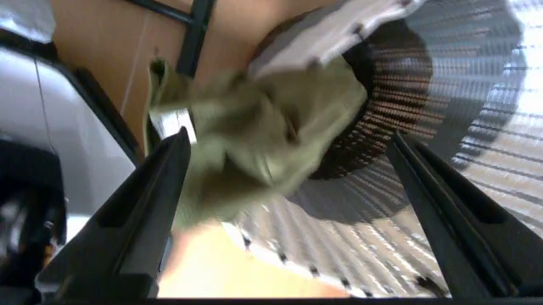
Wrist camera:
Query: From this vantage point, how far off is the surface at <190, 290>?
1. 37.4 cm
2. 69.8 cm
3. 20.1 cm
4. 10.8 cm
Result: 2
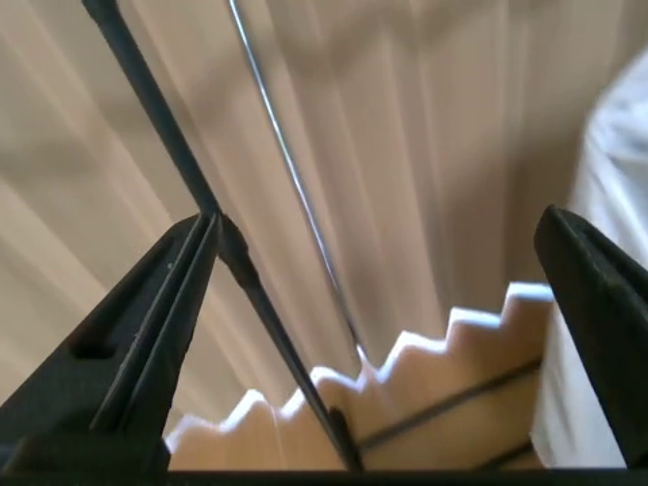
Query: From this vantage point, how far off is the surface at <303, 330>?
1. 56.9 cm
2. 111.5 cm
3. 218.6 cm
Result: 2
